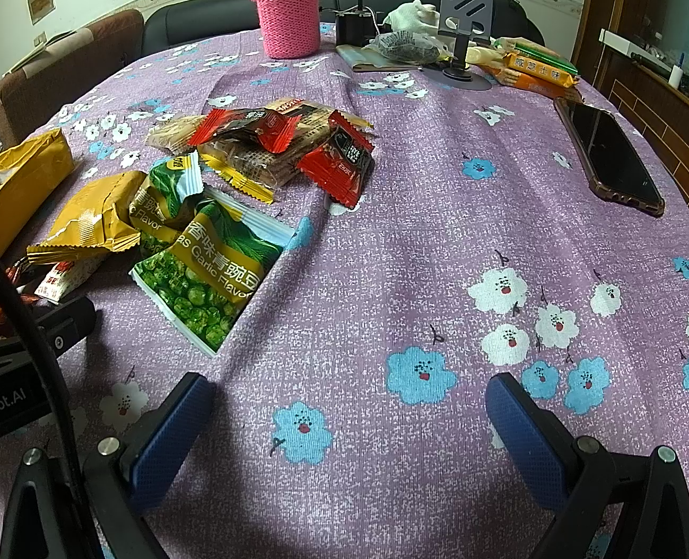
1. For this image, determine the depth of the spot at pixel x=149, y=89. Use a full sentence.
From the viewpoint of this photo, the spot at pixel x=149, y=89 is 33.5 centimetres away.
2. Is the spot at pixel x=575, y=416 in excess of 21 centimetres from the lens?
No.
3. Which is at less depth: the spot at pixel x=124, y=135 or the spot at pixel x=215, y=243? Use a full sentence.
From the camera's viewpoint, the closer of the spot at pixel x=124, y=135 and the spot at pixel x=215, y=243 is the spot at pixel x=215, y=243.
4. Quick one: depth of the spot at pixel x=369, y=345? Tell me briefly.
The spot at pixel x=369, y=345 sits 12.2 centimetres from the camera.
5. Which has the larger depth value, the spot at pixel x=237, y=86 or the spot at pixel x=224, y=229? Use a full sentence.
Between the spot at pixel x=237, y=86 and the spot at pixel x=224, y=229, the object deeper in the scene is the spot at pixel x=237, y=86.
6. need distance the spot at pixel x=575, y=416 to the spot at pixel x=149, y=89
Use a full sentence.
From the spot at pixel x=575, y=416 to the spot at pixel x=149, y=89 it is 53.5 centimetres.
